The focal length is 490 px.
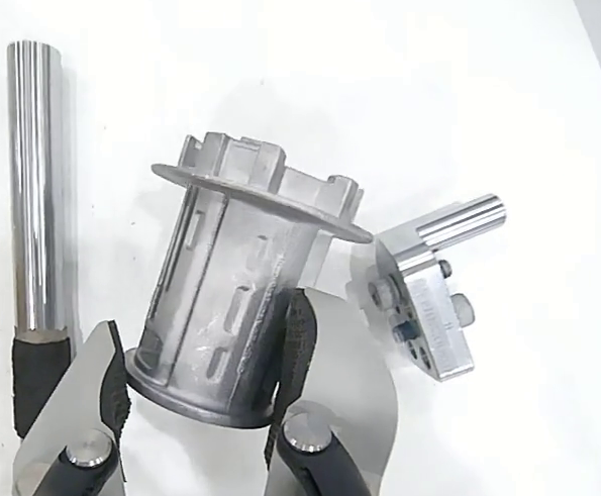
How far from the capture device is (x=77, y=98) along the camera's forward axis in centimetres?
15.1

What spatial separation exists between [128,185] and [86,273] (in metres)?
0.032

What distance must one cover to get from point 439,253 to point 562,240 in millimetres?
38

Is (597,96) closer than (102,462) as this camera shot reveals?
No

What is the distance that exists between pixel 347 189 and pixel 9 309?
12.4 centimetres

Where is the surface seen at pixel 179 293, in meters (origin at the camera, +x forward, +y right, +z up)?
(0.098, -0.026, -0.009)

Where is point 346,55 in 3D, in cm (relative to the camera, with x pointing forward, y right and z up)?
(15.6, 1.2, 5.7)

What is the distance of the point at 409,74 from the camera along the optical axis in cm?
15.8

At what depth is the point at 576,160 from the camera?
16.1 centimetres

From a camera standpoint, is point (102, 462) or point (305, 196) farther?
point (305, 196)

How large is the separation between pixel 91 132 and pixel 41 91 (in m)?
0.019

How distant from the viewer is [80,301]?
0.495 ft

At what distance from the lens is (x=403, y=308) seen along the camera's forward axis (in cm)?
14.3

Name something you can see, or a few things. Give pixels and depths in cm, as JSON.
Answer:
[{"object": "grey cast metal housing", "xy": [232, 278], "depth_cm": 9.7}, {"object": "steel rod", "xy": [37, 184], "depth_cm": 13.6}, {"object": "pin", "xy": [427, 286], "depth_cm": 13.5}]

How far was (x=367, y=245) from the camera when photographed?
0.514ft

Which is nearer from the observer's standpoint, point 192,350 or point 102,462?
point 102,462

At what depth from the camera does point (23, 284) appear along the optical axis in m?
0.136

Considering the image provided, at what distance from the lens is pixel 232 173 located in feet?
0.315
